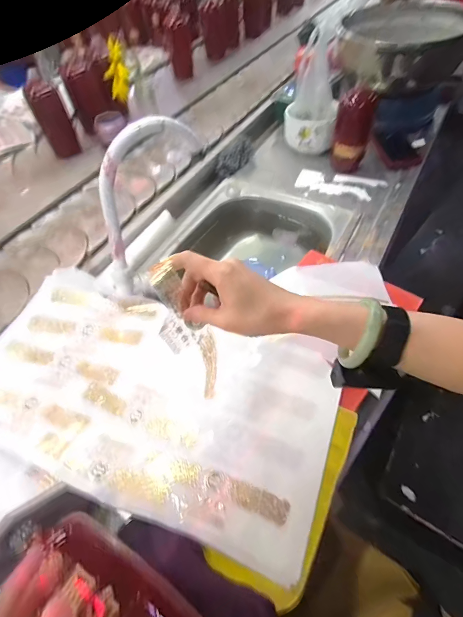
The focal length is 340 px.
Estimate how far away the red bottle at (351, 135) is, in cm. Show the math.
Opposite edges: (361, 87), (343, 173)
Real span ~ 20.6 cm
Span in the image = sqrt((361 - 343)**2 + (173 - 87)**2) = 88 px
Distance from the camera = focal length * real span / span in the image = 340 * 20.6 / 88 = 79.6 cm
